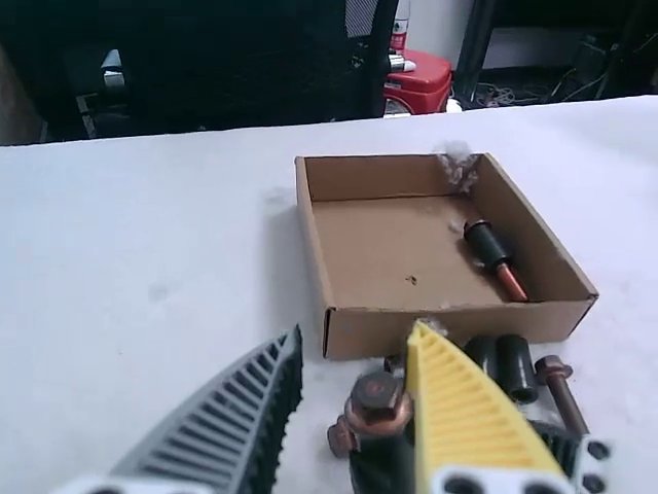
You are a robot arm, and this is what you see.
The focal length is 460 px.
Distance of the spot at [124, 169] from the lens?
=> 34.7 centimeters
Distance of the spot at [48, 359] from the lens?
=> 22.7 centimeters
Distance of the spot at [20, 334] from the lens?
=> 23.2 centimeters
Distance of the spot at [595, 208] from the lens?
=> 49.7 centimeters
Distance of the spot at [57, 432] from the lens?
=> 20.4 centimeters
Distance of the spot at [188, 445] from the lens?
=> 8.4 centimeters
